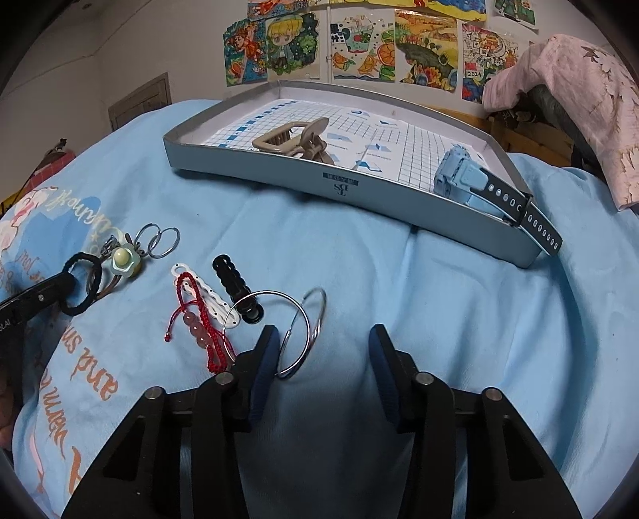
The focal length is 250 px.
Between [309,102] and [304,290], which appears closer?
[304,290]

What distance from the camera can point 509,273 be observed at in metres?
0.124

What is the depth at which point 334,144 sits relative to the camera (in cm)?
22.2

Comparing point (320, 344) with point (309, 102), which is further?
point (309, 102)

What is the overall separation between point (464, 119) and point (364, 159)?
88.0 centimetres

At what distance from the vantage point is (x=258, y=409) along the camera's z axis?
74 mm

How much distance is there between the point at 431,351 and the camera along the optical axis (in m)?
0.098

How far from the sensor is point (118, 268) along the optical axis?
124 mm

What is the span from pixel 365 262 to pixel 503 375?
0.314 ft

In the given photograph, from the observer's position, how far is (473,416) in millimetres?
58

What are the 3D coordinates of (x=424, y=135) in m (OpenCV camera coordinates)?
(0.136, -0.177, 0.269)

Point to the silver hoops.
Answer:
(298, 331)

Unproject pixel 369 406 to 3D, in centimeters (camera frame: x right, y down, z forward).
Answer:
(2.1, 6.0, 9.5)

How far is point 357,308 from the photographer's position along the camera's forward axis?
11.7 cm

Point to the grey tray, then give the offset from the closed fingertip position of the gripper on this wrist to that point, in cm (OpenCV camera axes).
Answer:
[399, 204], offset (4.9, -7.9, 2.0)

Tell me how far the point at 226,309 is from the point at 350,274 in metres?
0.069

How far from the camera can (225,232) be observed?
16.3cm

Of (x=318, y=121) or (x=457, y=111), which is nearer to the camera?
(x=318, y=121)

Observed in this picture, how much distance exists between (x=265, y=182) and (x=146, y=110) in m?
1.813
